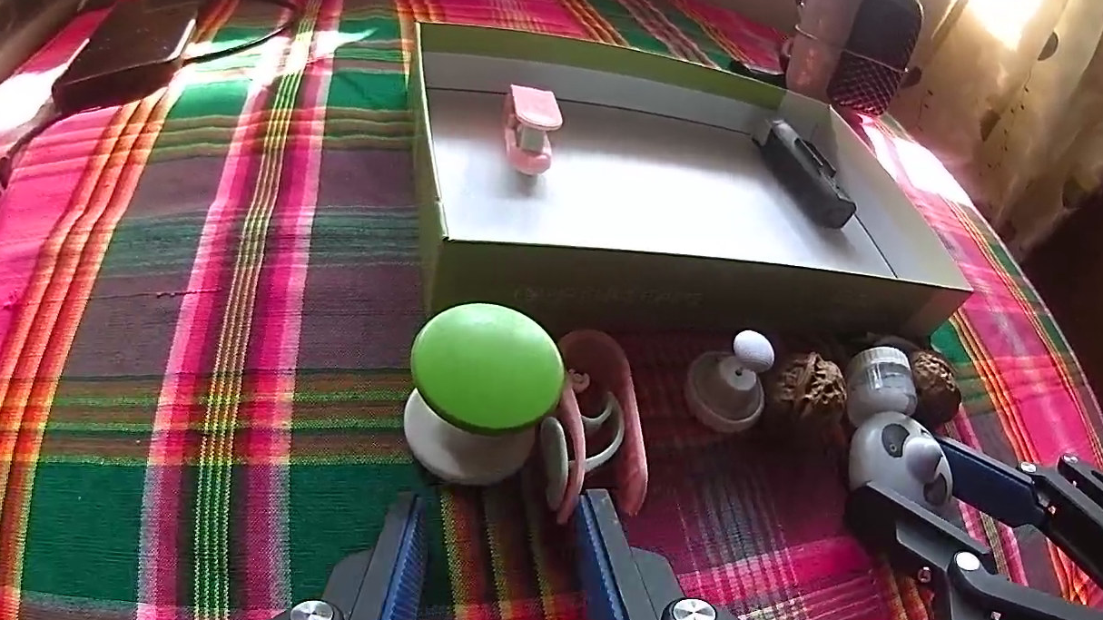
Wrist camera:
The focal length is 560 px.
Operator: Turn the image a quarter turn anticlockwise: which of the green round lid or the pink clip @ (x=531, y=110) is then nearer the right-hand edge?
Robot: The green round lid
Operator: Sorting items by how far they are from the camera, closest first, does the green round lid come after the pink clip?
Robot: No
